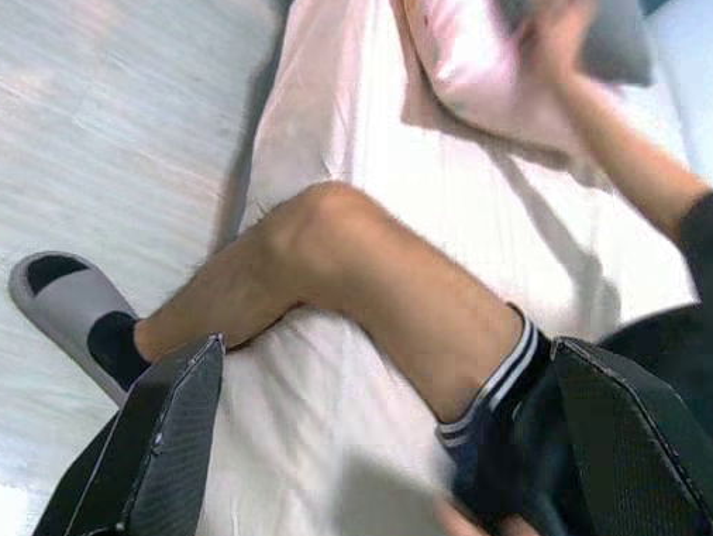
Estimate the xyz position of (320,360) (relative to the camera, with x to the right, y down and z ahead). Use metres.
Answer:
(-0.026, 0.068, 0.420)

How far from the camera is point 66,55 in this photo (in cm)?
88.7

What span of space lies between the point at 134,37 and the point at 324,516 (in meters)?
0.909

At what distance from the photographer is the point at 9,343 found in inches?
25.99

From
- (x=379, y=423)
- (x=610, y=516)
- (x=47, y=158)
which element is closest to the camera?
(x=610, y=516)

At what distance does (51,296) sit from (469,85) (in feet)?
1.684

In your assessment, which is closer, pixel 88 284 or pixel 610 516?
pixel 610 516

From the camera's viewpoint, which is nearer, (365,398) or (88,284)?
(365,398)

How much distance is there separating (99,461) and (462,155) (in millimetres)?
609

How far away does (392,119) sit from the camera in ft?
1.997

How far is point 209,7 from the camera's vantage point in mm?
1122

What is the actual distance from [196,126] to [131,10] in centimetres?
24.6

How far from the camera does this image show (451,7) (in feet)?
2.107

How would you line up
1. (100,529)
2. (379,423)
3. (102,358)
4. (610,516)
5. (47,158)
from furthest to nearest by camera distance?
(47,158), (102,358), (379,423), (610,516), (100,529)

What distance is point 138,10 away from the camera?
3.320 feet

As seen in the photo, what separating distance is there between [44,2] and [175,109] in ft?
0.835

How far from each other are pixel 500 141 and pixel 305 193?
13.36 inches

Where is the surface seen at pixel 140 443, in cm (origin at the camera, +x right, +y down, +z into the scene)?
(-2.9, 2.4, 7.6)

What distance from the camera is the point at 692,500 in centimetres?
7.1

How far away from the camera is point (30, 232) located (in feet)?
2.394

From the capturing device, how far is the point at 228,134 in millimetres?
1007

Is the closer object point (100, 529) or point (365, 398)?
point (100, 529)

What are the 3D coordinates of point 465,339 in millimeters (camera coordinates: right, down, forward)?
(75, 49, 394)
